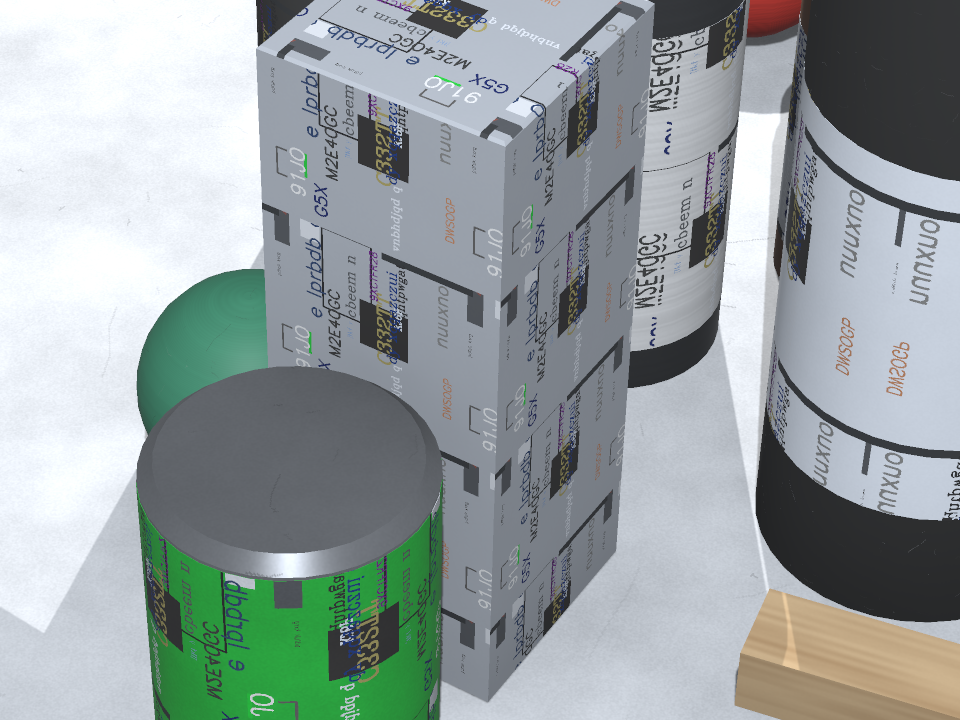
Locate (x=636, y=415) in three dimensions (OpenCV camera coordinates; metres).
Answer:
(0.047, 0.017, 0.878)

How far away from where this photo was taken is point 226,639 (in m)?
0.694

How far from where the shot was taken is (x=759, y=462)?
84.2 cm

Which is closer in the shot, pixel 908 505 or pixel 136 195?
pixel 908 505

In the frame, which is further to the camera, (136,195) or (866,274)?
(136,195)

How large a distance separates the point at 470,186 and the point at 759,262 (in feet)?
0.891

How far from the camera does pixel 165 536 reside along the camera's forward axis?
68.6 cm

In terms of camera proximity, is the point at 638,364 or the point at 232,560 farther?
the point at 638,364

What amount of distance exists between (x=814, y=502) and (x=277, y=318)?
0.164m

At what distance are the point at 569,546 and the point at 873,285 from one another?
117 mm

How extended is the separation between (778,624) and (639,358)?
4.85 inches

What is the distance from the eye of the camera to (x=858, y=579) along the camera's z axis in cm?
81.1

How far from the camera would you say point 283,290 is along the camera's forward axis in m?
0.738

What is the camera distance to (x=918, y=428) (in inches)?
30.26

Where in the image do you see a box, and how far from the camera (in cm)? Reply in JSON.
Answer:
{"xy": [470, 269], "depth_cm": 69.5}

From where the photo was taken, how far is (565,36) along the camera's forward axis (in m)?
0.697

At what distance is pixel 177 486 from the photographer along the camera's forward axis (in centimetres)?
69.3

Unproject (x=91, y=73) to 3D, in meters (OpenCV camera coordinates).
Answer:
(-0.134, -0.099, 1.005)
